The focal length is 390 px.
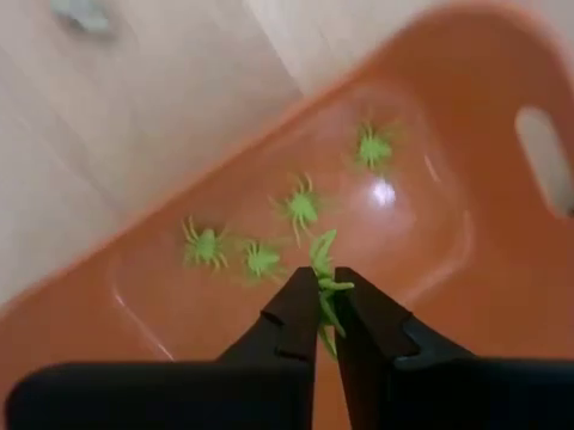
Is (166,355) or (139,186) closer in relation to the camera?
(139,186)

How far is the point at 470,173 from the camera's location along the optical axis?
191 millimetres

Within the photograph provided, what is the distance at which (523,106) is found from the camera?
13.2 centimetres

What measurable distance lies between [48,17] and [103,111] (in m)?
0.042

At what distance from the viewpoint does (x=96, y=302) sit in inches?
7.08

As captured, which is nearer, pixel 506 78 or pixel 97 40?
pixel 506 78

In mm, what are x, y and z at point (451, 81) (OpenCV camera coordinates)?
(64, -52, 151)

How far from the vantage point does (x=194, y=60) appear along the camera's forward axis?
17.3 cm

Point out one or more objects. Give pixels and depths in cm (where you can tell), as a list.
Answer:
- orange tray [459,258]: 21.3 cm
- lime-green spider [323,274]

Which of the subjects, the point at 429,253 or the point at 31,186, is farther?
the point at 429,253

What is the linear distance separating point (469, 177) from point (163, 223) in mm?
152

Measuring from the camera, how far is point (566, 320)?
0.504 ft

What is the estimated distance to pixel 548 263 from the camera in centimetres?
16.1

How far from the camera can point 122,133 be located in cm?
17.7

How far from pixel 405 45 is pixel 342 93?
0.155ft

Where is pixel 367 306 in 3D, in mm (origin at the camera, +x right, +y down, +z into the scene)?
(16, 19, 80)

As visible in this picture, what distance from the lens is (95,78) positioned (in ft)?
0.553

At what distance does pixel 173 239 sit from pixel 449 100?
14.1 cm
